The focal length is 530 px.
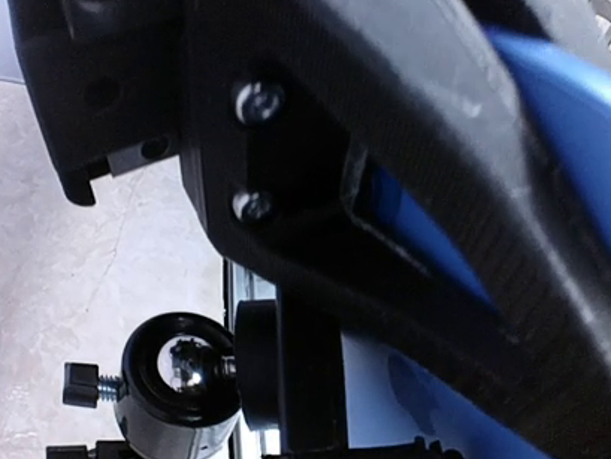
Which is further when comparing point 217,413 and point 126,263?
point 126,263

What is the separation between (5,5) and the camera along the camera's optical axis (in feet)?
1.85

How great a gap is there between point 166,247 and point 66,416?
0.18m

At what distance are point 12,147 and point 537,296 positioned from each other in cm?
55.4

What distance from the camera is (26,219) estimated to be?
0.43m

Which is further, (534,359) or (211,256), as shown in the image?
(211,256)

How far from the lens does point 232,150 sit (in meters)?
0.07

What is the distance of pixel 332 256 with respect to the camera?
0.265ft

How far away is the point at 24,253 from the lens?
402 mm

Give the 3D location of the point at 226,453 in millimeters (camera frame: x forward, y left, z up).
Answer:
(338, 56, -153)

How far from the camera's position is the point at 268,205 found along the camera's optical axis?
3.20 inches

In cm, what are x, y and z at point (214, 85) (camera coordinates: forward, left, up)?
(6.6, 1.2, 1.8)

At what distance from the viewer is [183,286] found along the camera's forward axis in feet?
1.43

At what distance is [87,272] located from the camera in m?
0.41

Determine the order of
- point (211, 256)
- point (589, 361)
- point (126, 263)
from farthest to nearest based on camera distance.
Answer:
point (211, 256), point (126, 263), point (589, 361)

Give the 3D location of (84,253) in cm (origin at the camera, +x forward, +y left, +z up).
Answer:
(42.5, 18.9, -2.1)

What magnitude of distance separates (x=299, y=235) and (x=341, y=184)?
1.1 centimetres

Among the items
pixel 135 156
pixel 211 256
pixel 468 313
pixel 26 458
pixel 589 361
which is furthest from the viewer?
pixel 211 256

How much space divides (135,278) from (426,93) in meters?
0.41

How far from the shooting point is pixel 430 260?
7.5 centimetres

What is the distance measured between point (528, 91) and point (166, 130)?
0.06 metres

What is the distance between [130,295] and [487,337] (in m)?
0.39

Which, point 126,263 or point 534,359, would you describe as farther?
point 126,263
